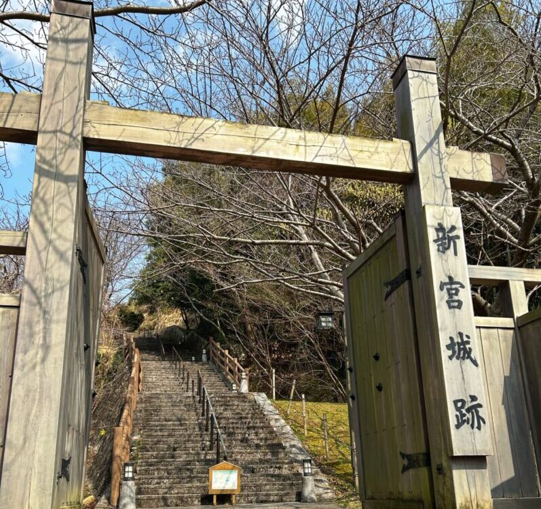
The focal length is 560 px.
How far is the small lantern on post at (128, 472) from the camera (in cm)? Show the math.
Edges: (128, 462), (128, 481)
True span ≈ 35.8 cm
Span in the image = 481 - 462 = 19 px
Distance from the camera = focal length * true span / span in the image = 560 * 35.8 / 19 = 1055.2 cm
